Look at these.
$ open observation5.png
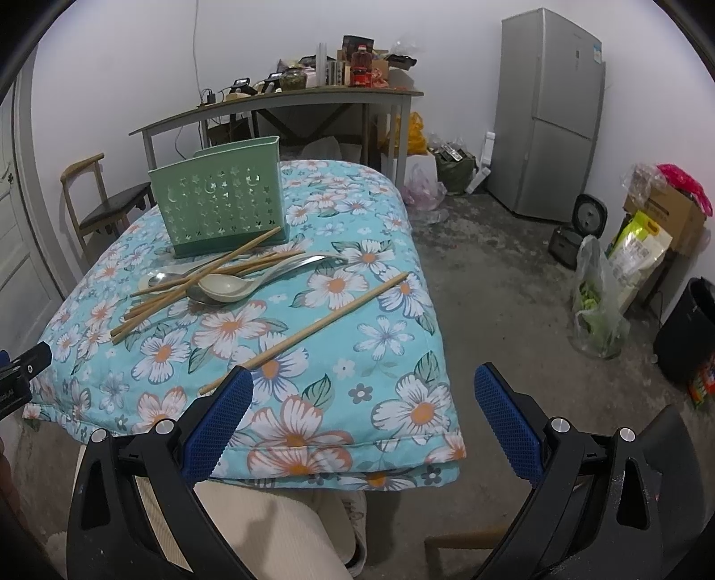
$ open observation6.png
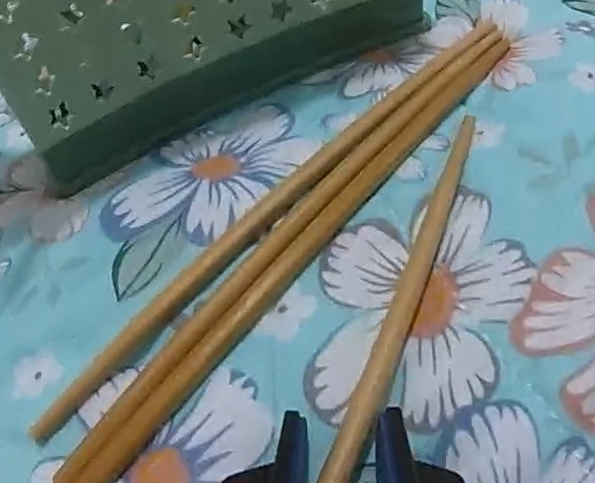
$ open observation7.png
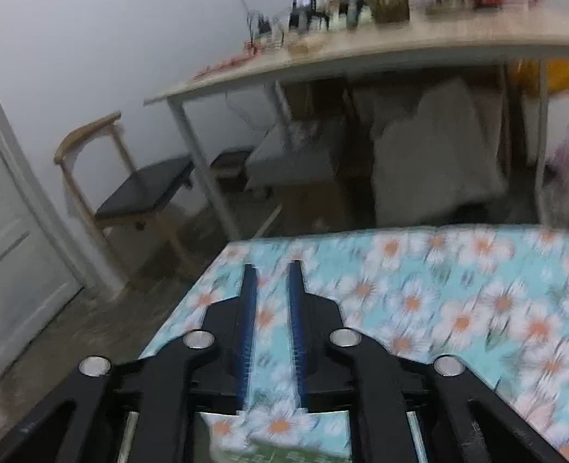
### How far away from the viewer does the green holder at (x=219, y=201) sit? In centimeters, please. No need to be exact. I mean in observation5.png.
32

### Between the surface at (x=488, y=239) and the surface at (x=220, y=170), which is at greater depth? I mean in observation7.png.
surface at (x=220, y=170)

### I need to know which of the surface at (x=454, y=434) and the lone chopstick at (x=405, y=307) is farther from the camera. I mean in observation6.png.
lone chopstick at (x=405, y=307)

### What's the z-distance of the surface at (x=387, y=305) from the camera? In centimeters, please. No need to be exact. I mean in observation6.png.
14

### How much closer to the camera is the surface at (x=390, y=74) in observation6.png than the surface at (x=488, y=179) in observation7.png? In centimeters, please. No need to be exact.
87

